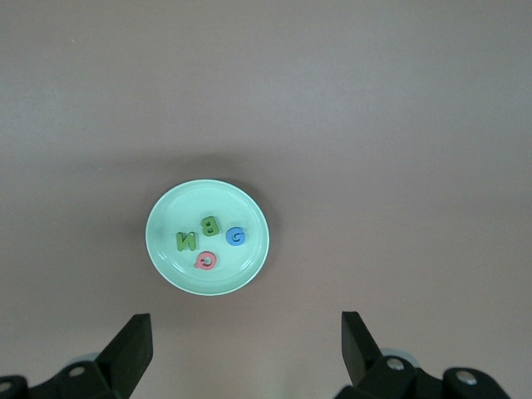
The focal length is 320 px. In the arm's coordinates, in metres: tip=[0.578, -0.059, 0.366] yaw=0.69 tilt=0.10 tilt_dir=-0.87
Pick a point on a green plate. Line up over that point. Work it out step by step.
Green plate: pixel (166, 253)
Spot straight below the gripper: (258, 187)
Error right in the picture ≈ -0.154 m
Error up in the picture ≈ -0.109 m
Picture right, in the arm's axes = (cos(yaw), sin(yaw)) = (cos(0.69), sin(0.69)) = (0.771, 0.637)
Picture up, in the arm's axes = (-sin(yaw), cos(yaw)) = (-0.637, 0.771)
Move = error right * picture right + error up * picture up = -0.154 * (0.771, 0.637) + (-0.109) * (-0.637, 0.771) = (-0.049, -0.182) m
New position = tip + move = (0.578, -0.059) + (-0.049, -0.182) = (0.529, -0.241) m
Distance to move = sqrt((-0.049)^2 + (-0.182)^2) = 0.188 m
Lined up before the move (within 0.02 m)? 0.188 >= 0.02, so no
